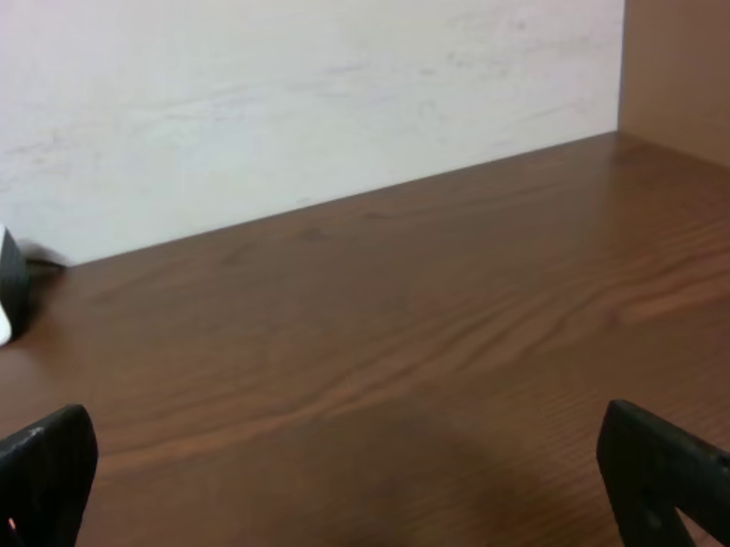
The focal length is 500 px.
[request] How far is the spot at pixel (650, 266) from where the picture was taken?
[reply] 39.7 cm
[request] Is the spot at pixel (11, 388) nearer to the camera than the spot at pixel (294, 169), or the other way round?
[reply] the spot at pixel (11, 388)
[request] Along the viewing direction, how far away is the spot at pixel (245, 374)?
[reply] 35.1 cm
